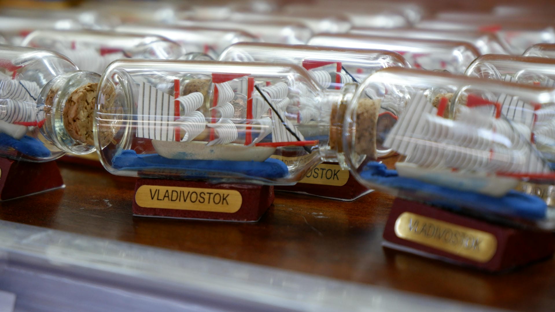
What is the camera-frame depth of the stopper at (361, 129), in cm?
37.8
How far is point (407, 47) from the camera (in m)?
0.449
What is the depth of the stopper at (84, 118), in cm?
38.8
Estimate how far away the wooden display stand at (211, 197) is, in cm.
40.0
